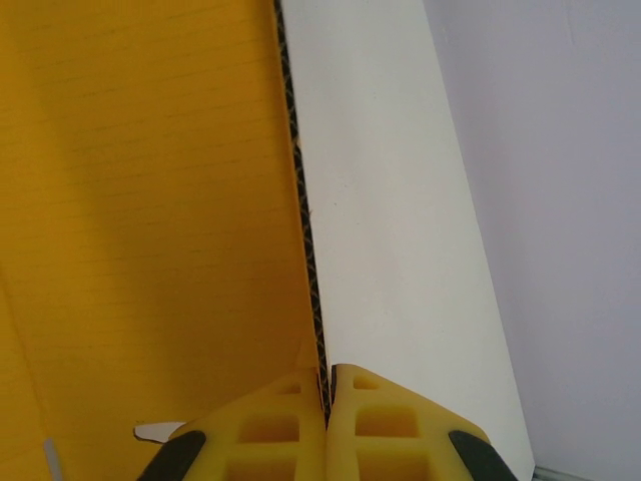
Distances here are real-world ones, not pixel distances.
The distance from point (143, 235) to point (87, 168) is 1.1 in.
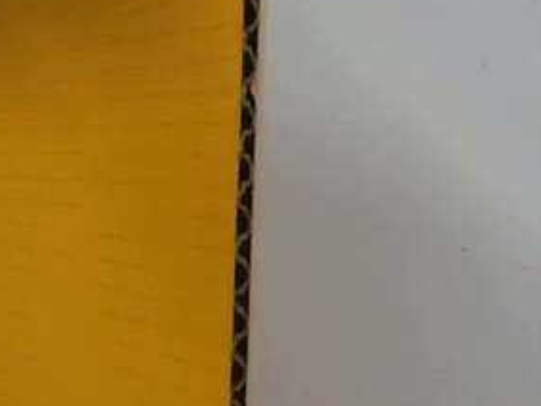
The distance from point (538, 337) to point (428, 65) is 5.6 in.
